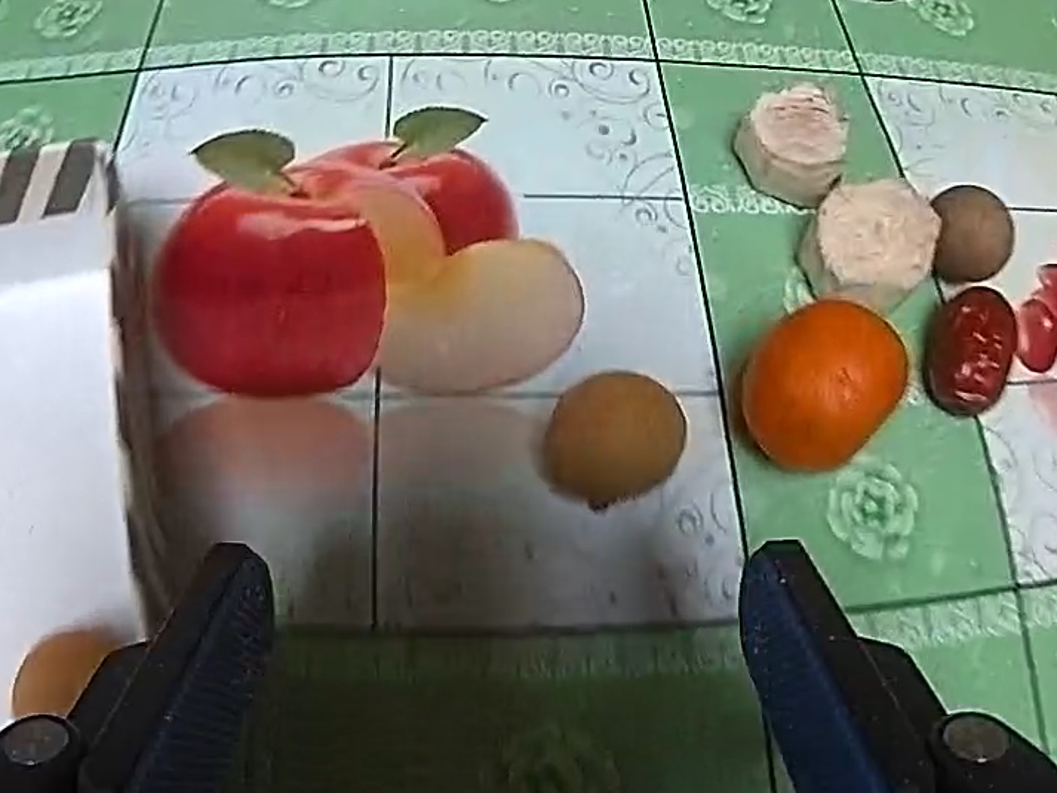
The depth of the small round brown fruit at 618,429 is 15 centimeters.
